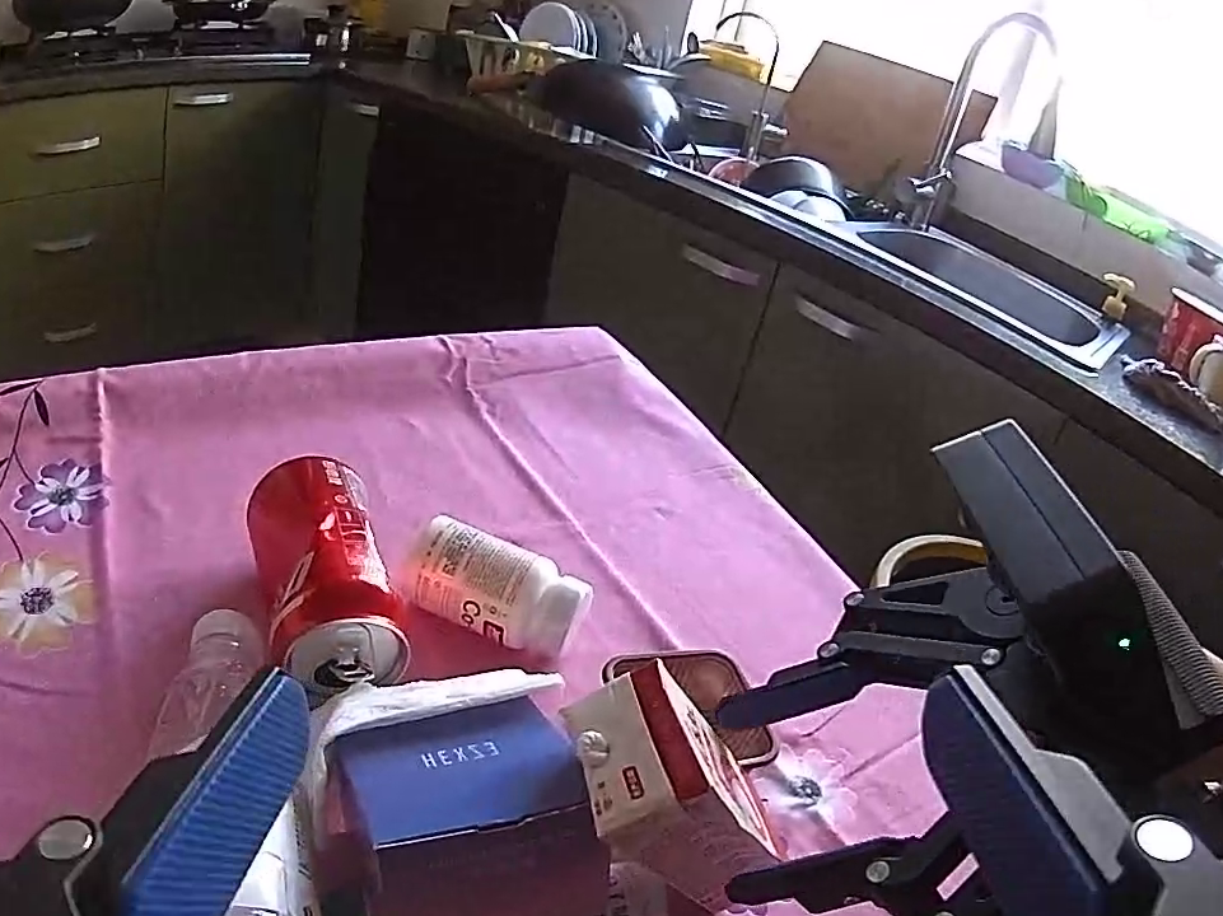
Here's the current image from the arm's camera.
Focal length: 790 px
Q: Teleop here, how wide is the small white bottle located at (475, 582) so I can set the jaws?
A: Roughly 4.5 cm.
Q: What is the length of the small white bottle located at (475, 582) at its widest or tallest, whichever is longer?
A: Roughly 8.1 cm.
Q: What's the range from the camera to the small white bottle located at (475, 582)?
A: Roughly 35.2 cm.
